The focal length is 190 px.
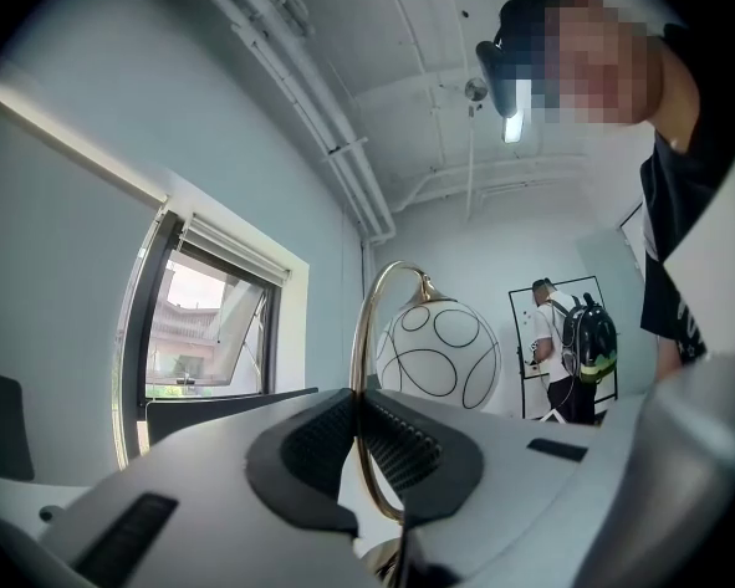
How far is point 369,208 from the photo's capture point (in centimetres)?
196.8

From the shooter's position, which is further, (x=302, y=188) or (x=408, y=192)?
(x=408, y=192)

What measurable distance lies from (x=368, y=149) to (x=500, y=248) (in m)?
2.016

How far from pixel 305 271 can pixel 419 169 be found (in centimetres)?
218.9

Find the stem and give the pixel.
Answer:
(362, 341)

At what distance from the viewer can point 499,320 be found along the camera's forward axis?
1.898m

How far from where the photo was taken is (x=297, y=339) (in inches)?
40.53

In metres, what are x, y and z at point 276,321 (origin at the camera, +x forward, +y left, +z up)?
(1.121, 0.584, -0.176)

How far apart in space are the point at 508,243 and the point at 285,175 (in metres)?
2.545

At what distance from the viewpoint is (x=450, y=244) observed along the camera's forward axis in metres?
2.320

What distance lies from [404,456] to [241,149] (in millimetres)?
1243

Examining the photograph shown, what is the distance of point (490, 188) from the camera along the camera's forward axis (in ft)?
7.246

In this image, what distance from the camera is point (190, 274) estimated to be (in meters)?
0.722

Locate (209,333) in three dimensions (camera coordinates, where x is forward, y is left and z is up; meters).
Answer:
(0.836, 0.879, -0.219)

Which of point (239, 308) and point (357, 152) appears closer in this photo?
point (239, 308)

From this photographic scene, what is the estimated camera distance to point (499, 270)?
2.038m

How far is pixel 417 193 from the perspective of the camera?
245.4 cm

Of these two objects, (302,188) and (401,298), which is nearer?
(302,188)
